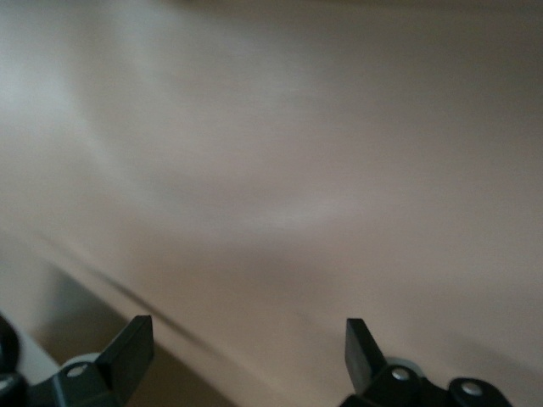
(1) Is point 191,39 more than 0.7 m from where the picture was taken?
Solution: No
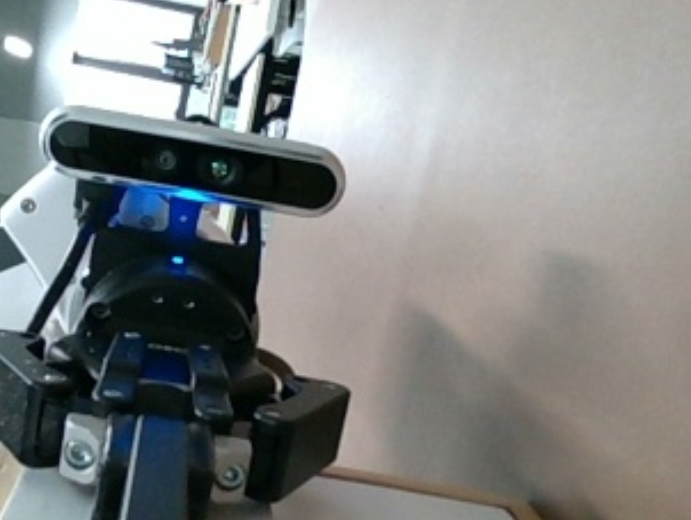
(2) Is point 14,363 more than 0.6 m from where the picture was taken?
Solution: No
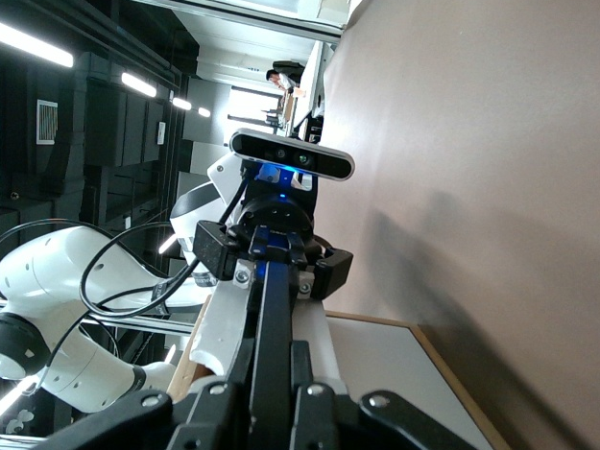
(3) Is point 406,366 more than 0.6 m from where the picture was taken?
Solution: No
